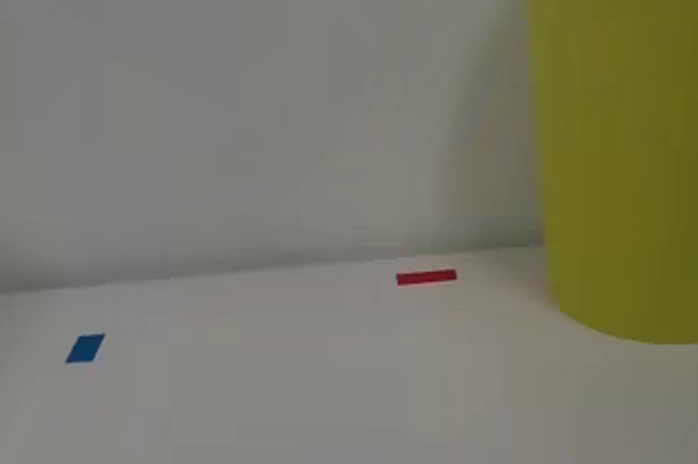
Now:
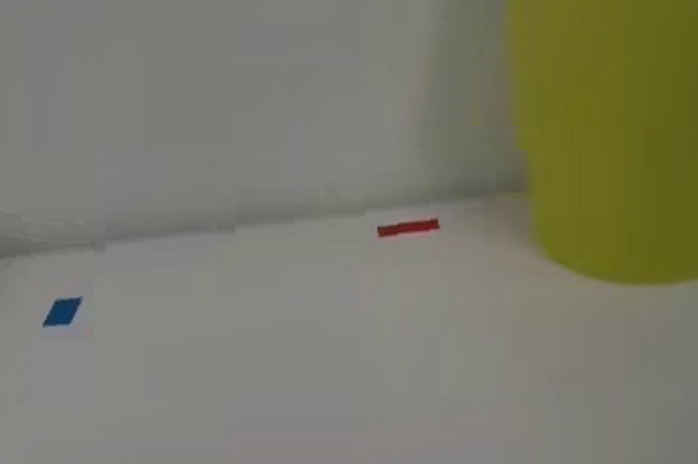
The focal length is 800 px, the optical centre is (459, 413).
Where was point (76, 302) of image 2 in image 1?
[98, 339]
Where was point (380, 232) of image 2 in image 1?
[399, 279]
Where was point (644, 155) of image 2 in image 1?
[660, 221]
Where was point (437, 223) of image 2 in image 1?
[455, 274]
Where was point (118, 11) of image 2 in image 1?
[155, 61]
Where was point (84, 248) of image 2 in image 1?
[107, 285]
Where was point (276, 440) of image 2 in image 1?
out of view
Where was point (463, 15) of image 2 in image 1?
[488, 75]
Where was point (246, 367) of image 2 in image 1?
[263, 413]
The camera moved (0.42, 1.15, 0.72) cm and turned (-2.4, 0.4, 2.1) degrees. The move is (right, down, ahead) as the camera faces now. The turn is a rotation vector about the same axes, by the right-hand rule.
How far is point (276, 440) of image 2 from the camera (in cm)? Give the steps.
In image 1: out of view, so can't triangulate
Depth ≈ 40.7 cm
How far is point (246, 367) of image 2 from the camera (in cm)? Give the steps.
In image 1: (263, 413)
Lens distortion: small
Corrected for the turn = (263, 413) rotated by (2.4, -0.4, -2.1) degrees = (256, 387)
Parallax in y = 387 − 367 = 20 px
Pixels from centre = 387 − 413 = -26 px
Depth = (focal length × move down − pixels from centre × move ahead) / parallax = (800 × 1.15 − (-26) × 0.72) / 20 = (920 − (-18.72)) / 20 = 938.72 / 20 = 46.9 cm
